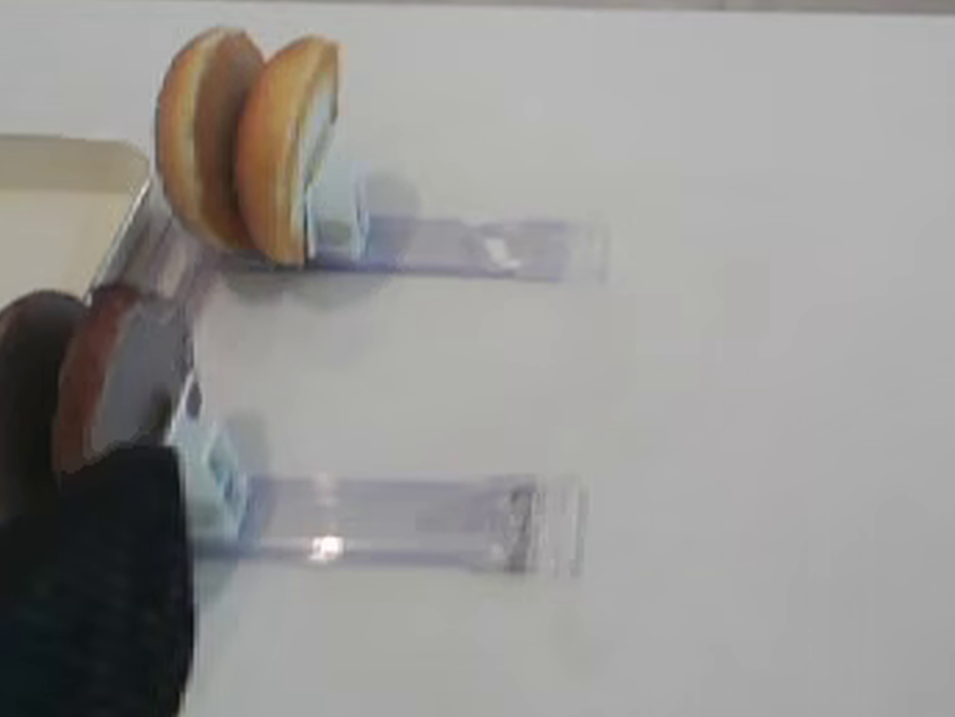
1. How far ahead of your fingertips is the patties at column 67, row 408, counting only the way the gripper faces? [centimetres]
Around 25.8 cm forward.
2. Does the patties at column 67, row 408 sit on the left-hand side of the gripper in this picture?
Yep.
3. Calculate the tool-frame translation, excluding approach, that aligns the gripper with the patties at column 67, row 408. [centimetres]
It's 15.8 cm left and 12.6 cm down.
